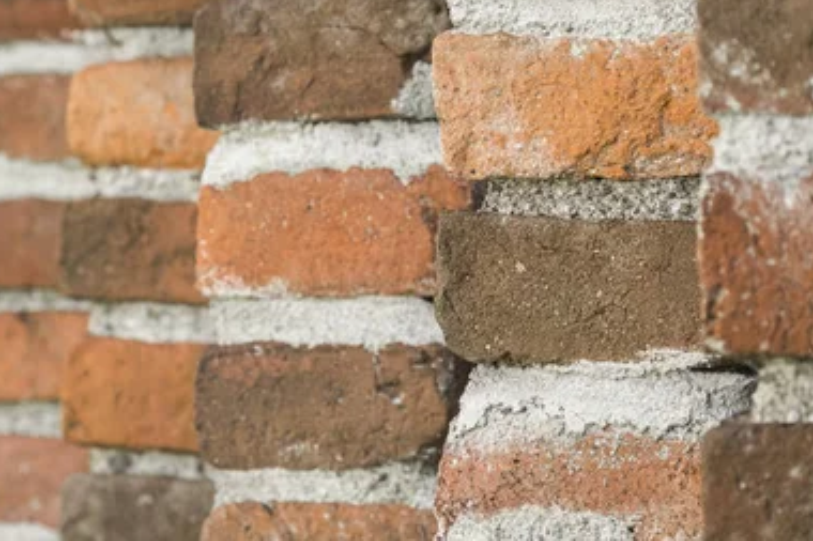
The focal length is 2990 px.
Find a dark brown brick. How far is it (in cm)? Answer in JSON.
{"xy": [324, 405], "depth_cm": 119.1}
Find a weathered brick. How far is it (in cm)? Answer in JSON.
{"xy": [570, 107], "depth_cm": 106.6}
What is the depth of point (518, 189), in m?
1.085
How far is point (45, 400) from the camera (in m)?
1.572
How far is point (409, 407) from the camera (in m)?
1.179
